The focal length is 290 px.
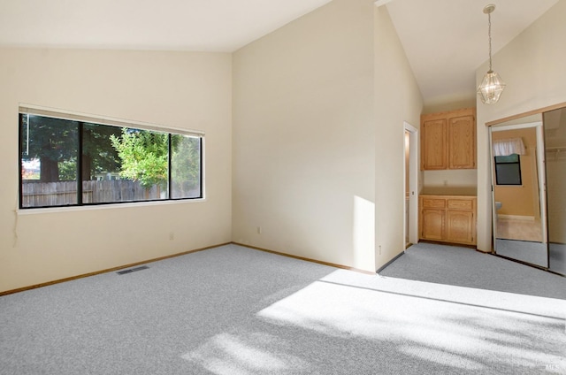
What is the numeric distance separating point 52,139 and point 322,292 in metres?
3.75

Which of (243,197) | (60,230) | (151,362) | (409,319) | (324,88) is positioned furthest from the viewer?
(243,197)

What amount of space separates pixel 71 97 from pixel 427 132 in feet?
19.7

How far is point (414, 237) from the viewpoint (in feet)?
18.6

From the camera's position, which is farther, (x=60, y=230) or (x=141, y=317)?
(x=60, y=230)

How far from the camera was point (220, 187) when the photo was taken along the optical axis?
552 cm

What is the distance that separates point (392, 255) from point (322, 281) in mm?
1454

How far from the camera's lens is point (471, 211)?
5250mm

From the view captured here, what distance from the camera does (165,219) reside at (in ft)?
15.4

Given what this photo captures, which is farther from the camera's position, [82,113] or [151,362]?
[82,113]

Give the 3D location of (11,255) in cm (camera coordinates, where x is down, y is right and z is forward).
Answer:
(75, -301, 321)

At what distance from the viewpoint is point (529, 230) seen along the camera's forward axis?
13.9ft

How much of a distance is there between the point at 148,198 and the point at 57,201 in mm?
1170

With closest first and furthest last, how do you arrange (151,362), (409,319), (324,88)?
1. (151,362)
2. (409,319)
3. (324,88)

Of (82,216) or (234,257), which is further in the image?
(234,257)

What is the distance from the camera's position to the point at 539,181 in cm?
405

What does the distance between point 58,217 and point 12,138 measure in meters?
1.00

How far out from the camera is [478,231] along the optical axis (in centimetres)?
505

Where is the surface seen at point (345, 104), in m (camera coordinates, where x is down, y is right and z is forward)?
(-1.17, 0.88, 4.08)

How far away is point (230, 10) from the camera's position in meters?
3.88

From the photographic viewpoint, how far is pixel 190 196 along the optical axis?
203 inches

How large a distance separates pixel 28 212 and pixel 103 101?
1.64m

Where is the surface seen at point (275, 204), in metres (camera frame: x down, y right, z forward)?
(0.30, -0.13, 4.98)
